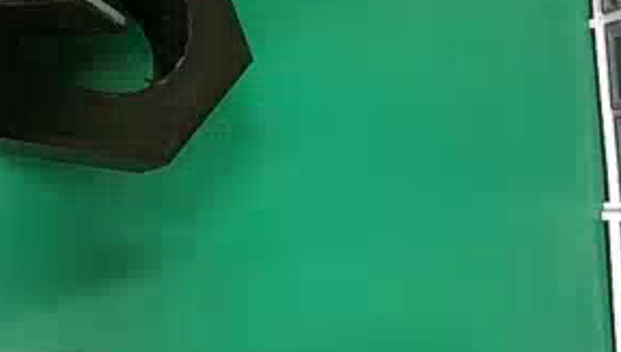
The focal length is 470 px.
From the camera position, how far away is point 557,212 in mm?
356

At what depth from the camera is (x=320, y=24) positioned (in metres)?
0.25

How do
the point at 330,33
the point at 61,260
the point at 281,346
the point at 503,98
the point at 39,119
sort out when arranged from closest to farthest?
the point at 39,119
the point at 61,260
the point at 281,346
the point at 330,33
the point at 503,98

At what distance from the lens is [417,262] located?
0.904 ft

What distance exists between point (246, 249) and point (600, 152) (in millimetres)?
339

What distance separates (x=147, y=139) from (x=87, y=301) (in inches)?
2.97

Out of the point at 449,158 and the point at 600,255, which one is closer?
the point at 449,158

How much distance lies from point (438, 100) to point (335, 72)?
7.9 cm

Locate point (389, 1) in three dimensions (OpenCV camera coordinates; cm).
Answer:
(4.7, -10.3, 27.6)

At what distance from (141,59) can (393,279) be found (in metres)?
0.17

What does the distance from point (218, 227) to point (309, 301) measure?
2.41 inches

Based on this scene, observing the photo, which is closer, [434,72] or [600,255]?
[434,72]

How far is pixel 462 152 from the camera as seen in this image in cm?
30.1

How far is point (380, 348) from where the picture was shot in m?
0.26

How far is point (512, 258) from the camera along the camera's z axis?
32.4 centimetres

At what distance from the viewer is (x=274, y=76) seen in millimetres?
233

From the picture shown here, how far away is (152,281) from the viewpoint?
19.6 centimetres

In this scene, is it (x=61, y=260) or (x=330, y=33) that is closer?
(x=61, y=260)

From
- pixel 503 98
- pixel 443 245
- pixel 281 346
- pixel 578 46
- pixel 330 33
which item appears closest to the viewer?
pixel 281 346

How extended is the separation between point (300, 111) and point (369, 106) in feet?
0.15

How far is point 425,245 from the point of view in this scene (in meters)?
0.28

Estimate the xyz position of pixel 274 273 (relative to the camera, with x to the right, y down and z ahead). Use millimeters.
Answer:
(-17, 47, 226)

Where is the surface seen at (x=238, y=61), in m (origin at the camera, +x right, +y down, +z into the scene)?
(-0.026, -0.041, 0.171)
